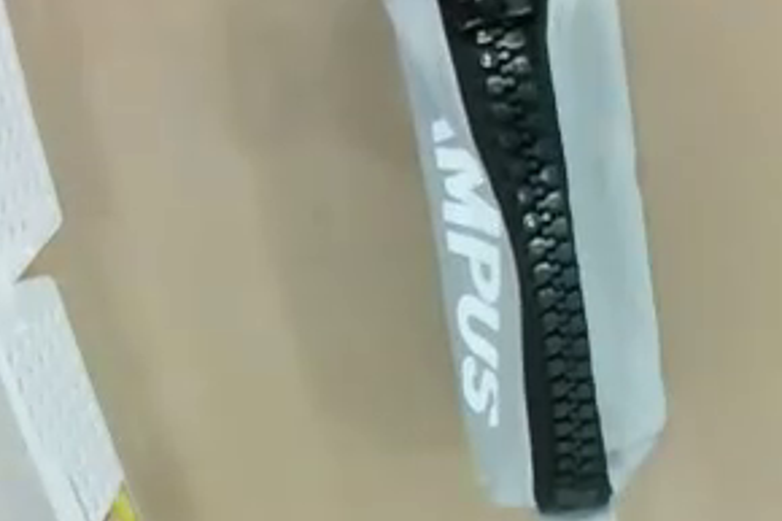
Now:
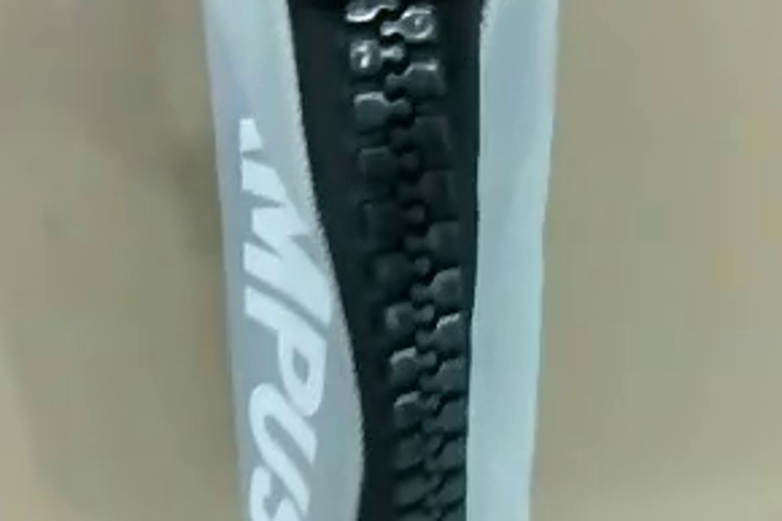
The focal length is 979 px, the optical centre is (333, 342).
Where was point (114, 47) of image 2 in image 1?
[348, 87]
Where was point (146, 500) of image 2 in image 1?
[392, 405]
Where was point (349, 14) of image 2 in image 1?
[478, 39]
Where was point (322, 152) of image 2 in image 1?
[474, 112]
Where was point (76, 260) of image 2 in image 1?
[335, 231]
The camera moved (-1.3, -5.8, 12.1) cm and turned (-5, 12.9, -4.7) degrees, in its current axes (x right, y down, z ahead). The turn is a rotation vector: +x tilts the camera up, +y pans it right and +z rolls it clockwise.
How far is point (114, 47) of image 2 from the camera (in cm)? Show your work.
Same point in image 1: (348, 87)
Lens distortion: too large to triangulate
Depth by eye ≈ 22.0 cm
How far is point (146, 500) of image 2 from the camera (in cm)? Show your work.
Same point in image 1: (392, 405)
Lens distortion: small
With the camera's turn undone = (392, 405) rotated by (5, -12.9, 4.7) degrees = (168, 315)
Disparity in y = 315 − 500 = -185 px
Pixels from centre = 315 − 342 = -27 px
Depth = (focal length × move down − pixels from centre × move ahead) ÷ disparity = (979 × (-5.8) − (-27) × 12.1) ÷ (-185) = (-5678.2 − (-326.7)) ÷ (-185) = -5351.5 ÷ (-185) = 28.9 cm
